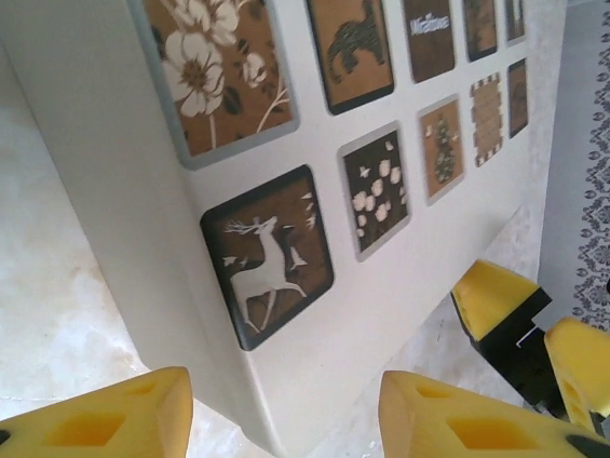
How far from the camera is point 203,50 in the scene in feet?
0.298

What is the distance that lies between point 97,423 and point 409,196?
128 mm

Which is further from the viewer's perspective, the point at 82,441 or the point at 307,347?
the point at 307,347

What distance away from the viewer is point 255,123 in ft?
0.338

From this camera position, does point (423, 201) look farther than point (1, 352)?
Yes

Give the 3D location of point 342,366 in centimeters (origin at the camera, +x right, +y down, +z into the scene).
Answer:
(1.2, 4.5, 14.0)

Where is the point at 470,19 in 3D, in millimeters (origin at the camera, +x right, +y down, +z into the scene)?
(72, -91, 189)

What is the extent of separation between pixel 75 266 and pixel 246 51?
0.105 metres

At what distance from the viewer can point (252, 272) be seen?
0.106 meters

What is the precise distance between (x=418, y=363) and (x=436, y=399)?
12.32 inches

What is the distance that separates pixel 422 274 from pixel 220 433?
12.9cm

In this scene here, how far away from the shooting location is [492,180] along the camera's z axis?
227 millimetres

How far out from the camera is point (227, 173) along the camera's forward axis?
0.321 feet

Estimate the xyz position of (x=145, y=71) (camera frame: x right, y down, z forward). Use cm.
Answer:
(-3.2, -3.1, 8.3)

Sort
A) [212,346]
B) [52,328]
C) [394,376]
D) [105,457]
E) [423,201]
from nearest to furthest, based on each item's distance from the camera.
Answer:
[105,457] < [394,376] < [212,346] < [52,328] < [423,201]

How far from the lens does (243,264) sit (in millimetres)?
104

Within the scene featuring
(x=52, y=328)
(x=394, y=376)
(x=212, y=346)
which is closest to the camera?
(x=394, y=376)

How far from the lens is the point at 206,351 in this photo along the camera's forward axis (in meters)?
0.121

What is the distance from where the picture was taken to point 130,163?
0.339 feet

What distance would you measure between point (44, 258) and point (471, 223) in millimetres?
185

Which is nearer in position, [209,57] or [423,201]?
[209,57]

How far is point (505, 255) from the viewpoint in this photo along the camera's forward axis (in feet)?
1.710

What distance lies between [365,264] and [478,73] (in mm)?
118
